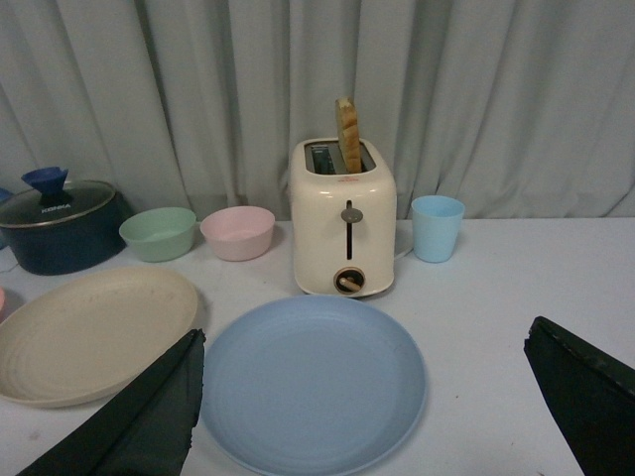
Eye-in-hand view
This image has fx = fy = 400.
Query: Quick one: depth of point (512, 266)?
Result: 59.2 centimeters
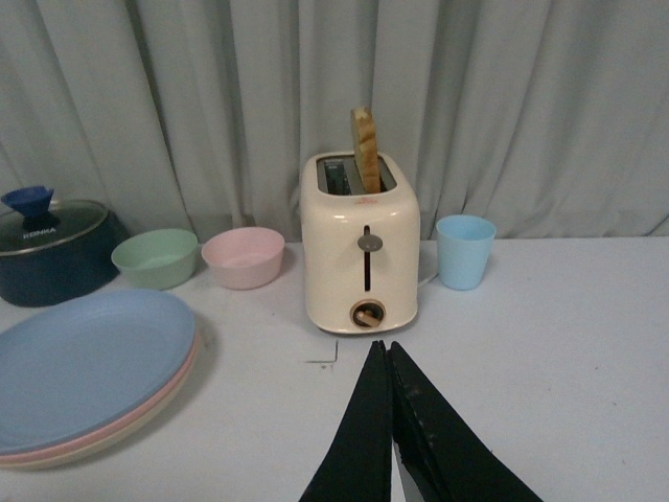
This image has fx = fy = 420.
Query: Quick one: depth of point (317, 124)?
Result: 56.9 centimeters
